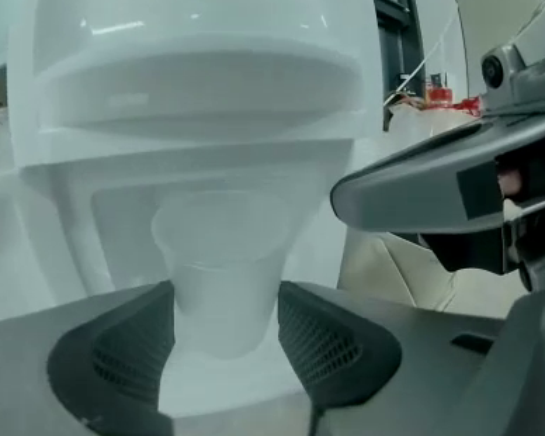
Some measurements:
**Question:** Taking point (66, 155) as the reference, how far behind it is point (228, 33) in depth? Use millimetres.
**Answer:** 27 millimetres

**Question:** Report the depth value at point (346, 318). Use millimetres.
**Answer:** 67 millimetres

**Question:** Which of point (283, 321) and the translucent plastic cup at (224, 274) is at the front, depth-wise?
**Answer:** The translucent plastic cup at (224, 274)

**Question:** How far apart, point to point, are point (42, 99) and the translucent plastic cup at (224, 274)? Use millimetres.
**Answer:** 147 millimetres

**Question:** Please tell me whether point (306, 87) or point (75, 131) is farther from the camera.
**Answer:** Point (306, 87)

